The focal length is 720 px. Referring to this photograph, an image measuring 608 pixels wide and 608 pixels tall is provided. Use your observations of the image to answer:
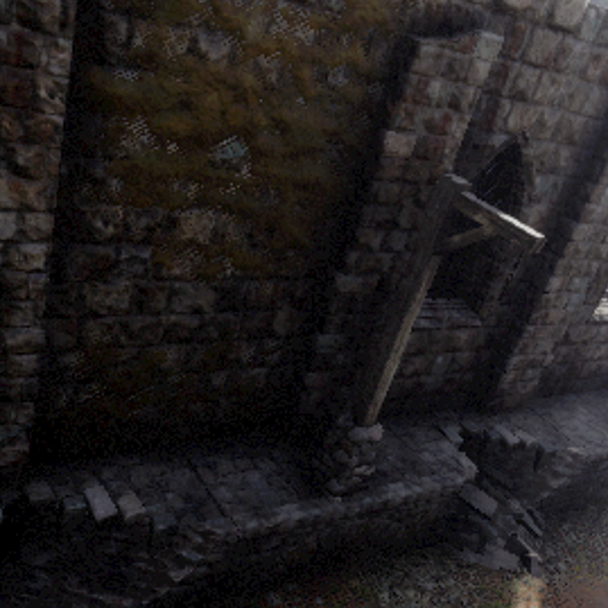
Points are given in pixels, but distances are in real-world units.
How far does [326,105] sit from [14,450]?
564 centimetres

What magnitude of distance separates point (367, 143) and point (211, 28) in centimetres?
264

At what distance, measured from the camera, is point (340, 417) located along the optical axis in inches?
401

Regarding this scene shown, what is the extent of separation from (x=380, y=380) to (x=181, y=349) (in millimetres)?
2725

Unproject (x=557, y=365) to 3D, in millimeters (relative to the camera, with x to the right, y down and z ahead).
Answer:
(5373, 1363, 15252)

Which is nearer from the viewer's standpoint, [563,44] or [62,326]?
[62,326]

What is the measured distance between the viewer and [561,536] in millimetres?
13630

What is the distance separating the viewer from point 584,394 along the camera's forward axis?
16481 millimetres

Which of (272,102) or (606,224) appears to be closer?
(272,102)

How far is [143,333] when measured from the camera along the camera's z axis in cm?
929

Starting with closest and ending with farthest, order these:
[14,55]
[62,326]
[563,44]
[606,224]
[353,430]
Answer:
1. [14,55]
2. [62,326]
3. [353,430]
4. [563,44]
5. [606,224]

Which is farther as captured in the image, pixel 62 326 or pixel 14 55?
pixel 62 326

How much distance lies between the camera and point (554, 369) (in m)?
15.3

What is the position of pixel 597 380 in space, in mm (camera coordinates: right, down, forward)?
(6842, 1859, 16677)

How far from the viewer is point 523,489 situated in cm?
1368

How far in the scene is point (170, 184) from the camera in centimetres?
850

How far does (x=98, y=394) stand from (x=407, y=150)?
5104 mm

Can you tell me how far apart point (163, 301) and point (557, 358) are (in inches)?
365

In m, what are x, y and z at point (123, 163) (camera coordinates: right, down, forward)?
(-1.94, -1.45, 8.08)

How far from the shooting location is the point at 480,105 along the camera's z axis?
10.4 m

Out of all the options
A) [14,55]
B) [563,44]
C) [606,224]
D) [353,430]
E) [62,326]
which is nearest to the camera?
[14,55]

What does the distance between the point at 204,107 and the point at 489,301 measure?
6671 millimetres

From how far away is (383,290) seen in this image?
10.8m
